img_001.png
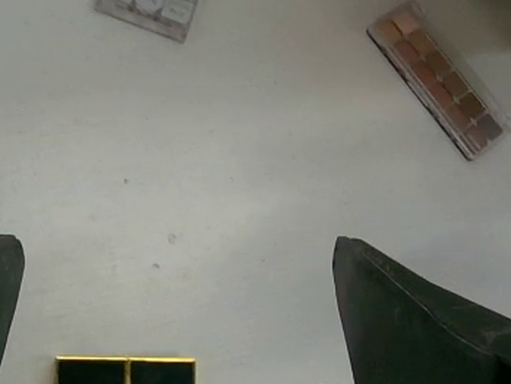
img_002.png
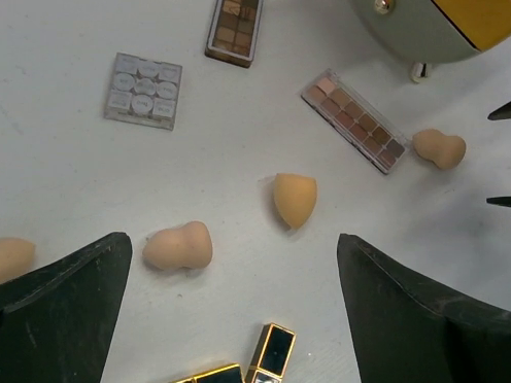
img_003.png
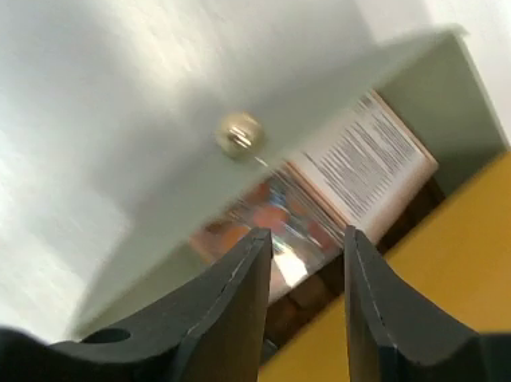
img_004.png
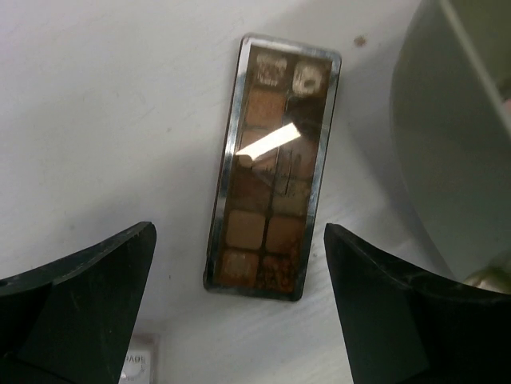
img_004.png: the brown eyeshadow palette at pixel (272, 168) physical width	5.3 centimeters
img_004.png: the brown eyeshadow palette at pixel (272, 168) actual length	13.1 centimeters
